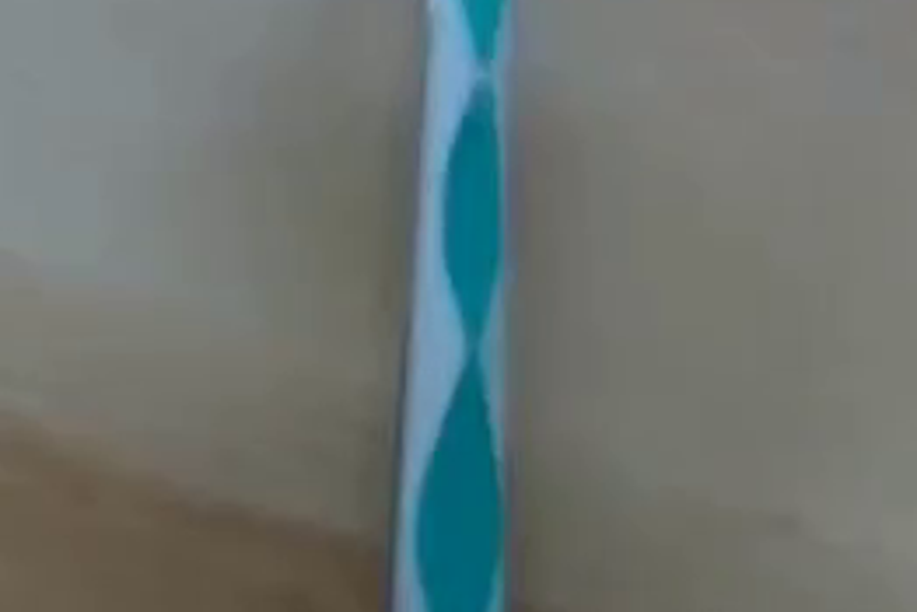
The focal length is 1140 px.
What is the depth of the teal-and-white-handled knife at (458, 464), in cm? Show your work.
Actual span ≈ 1.2 cm
Opposite edges: (399, 463), (501, 466)
Apparent span = √((501 - 399)² + (466 - 463)²) = 102 px
Distance = focal length · actual span / apparent span = 1140 · 1.2 / 102 = 13.4 cm
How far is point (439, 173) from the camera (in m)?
0.12
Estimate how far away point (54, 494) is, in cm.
13.1
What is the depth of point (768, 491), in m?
0.13
